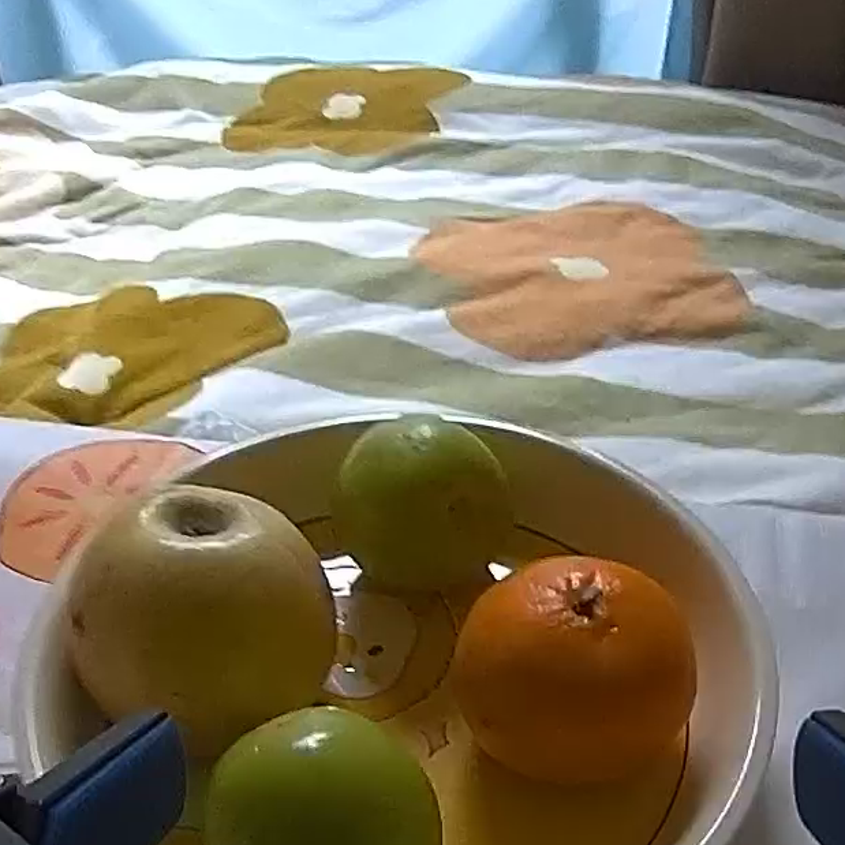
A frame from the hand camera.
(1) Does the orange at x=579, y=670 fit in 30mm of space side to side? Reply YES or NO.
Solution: NO
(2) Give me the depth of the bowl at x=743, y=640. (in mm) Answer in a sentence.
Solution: In this image, the depth of the bowl at x=743, y=640 is roughly 263mm.
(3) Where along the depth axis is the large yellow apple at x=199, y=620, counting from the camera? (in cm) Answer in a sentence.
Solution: Measured from the camera, the large yellow apple at x=199, y=620 is 23.6cm away.
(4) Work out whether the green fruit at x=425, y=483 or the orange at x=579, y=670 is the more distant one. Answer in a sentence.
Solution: When the green fruit at x=425, y=483 and the orange at x=579, y=670 are compared by camera distance, the farther is the green fruit.
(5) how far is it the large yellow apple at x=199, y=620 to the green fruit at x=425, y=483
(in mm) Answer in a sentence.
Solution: Going straight from the large yellow apple at x=199, y=620 to the green fruit at x=425, y=483 covers 84mm.
